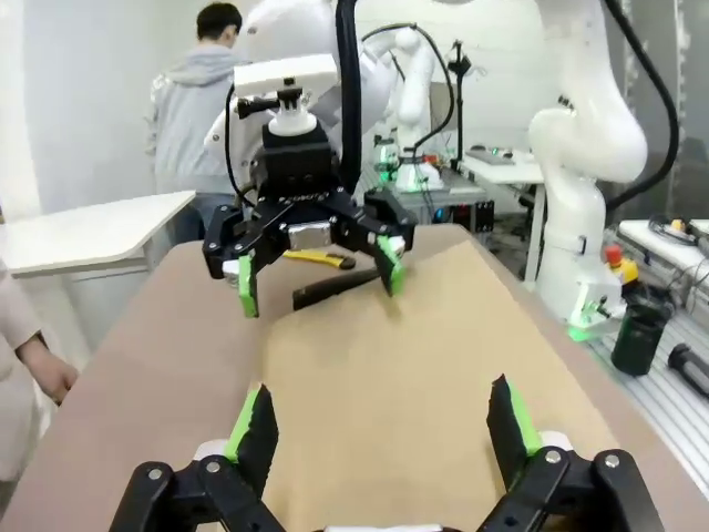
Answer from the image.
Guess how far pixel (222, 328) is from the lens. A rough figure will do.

approx. 48 cm

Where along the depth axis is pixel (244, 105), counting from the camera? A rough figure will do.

approx. 29 cm

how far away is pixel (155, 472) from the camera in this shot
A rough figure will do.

approx. 9 cm

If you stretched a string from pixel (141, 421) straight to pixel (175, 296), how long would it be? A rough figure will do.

approx. 26 cm

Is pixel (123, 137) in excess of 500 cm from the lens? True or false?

false

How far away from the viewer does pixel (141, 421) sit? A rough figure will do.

approx. 33 cm

